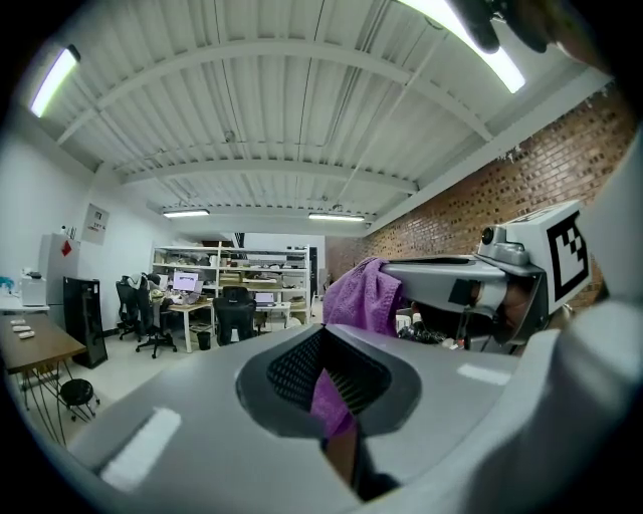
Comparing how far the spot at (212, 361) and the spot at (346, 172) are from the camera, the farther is the spot at (346, 172).
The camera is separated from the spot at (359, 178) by 266 cm.
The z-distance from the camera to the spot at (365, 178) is 269 cm.
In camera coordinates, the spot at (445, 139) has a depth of 178 cm.
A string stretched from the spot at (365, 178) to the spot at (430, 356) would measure 301 cm.
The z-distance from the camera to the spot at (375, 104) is 150 cm.
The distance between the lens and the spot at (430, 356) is 4 cm.
